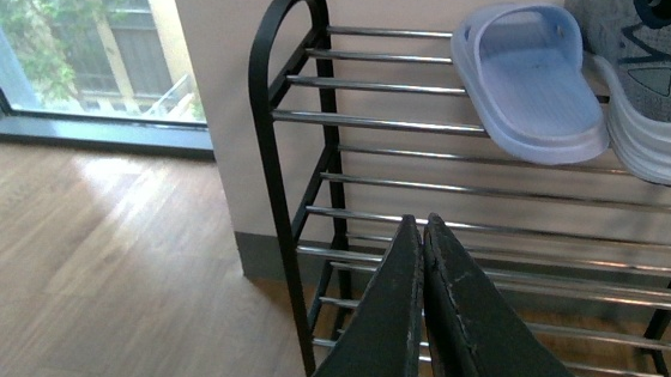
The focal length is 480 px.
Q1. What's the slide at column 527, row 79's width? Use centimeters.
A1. 9.2

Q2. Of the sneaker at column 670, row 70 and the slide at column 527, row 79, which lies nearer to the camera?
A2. sneaker

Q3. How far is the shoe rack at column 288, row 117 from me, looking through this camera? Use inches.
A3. 15.0

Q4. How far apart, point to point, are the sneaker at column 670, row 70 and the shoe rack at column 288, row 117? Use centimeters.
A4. 26.5

